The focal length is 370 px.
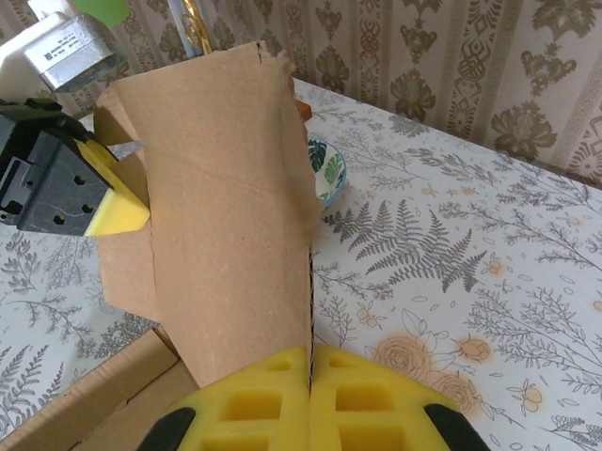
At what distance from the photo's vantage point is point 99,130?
0.781 feet

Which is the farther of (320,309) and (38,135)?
(320,309)

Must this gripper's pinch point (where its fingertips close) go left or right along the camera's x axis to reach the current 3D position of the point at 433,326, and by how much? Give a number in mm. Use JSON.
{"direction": "right", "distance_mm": 103}

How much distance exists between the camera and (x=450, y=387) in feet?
0.858

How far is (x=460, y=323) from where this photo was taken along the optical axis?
29.2cm

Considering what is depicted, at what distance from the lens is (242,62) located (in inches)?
3.31

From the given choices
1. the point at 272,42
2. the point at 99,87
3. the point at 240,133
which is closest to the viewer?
the point at 240,133

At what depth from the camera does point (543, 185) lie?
1.230 ft

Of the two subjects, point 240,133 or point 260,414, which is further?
point 240,133

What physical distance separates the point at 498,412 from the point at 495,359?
3.7 centimetres

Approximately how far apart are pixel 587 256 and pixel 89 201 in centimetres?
38.8

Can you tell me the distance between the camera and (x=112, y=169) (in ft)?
0.795

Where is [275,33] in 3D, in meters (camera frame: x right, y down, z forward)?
(-0.047, -0.315, 0.600)

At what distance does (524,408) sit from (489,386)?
2.3 centimetres

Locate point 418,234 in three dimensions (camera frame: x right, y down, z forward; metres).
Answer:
(0.111, 0.009, 0.356)

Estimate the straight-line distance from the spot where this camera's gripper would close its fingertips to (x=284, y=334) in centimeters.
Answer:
1.8

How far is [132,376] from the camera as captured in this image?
10.79 inches

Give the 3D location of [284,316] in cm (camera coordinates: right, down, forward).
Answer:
(-0.6, 2.7, 10.8)

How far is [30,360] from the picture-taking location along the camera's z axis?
323mm

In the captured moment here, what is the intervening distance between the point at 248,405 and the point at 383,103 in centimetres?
51.0

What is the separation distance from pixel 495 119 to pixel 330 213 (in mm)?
219

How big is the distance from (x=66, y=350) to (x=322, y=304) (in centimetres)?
23.1

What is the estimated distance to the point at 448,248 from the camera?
0.340 meters

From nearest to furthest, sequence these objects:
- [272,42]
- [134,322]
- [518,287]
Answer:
1. [518,287]
2. [134,322]
3. [272,42]

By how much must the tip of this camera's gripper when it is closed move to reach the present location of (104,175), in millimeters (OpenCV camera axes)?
(-123, -66, 129)

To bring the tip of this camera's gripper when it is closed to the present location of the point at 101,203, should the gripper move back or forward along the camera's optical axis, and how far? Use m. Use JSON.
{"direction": "forward", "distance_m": 0.126}

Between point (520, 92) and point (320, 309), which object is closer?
point (320, 309)
